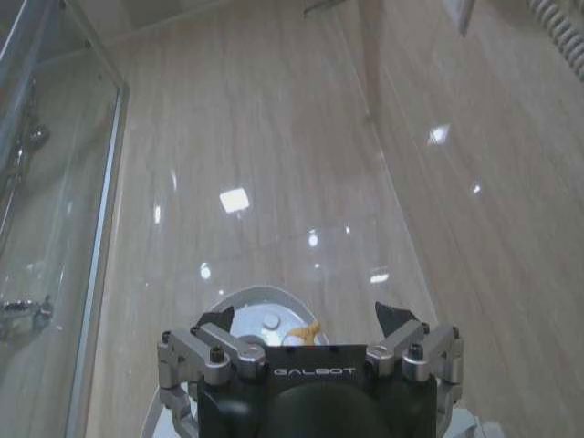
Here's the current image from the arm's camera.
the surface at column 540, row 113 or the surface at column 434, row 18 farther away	the surface at column 434, row 18
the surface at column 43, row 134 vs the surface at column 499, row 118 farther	the surface at column 43, row 134
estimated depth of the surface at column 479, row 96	46.6 cm
